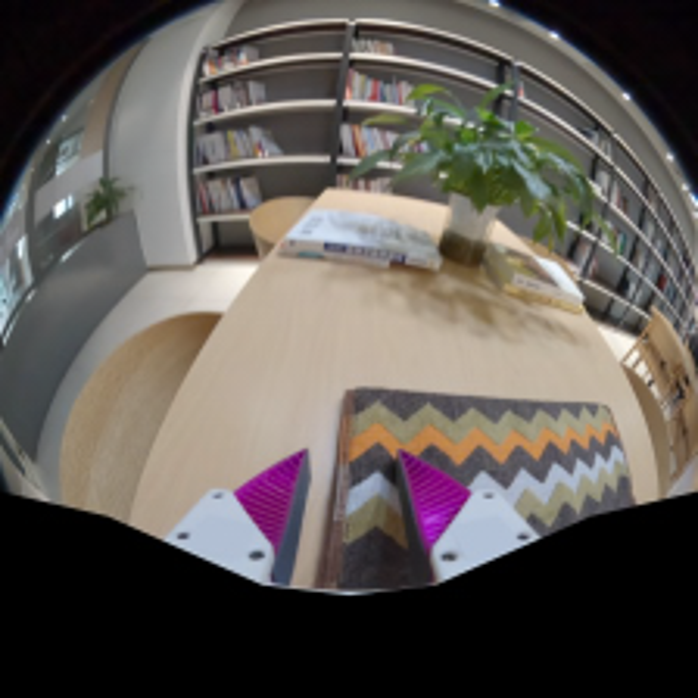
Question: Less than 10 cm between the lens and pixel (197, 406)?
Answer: no

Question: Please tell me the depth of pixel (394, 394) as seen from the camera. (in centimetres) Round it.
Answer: Around 24 cm.

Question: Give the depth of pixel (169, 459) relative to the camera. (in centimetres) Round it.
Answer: Looks like 18 cm.

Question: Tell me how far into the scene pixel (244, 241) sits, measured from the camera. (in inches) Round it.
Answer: About 86 in.

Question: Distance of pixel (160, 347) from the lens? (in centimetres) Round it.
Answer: About 33 cm.

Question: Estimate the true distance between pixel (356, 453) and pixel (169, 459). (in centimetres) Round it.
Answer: Around 16 cm.

